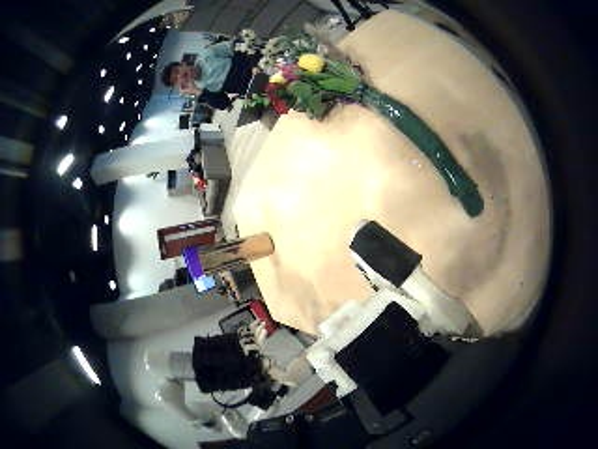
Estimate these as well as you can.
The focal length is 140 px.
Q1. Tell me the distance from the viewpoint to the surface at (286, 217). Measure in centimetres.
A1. 47.8

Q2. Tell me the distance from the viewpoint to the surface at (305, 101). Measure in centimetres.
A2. 23.4

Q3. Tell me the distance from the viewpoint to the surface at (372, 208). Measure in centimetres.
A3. 26.3

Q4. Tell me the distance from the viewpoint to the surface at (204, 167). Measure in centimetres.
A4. 240.7

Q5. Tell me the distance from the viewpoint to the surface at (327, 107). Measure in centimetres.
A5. 28.0

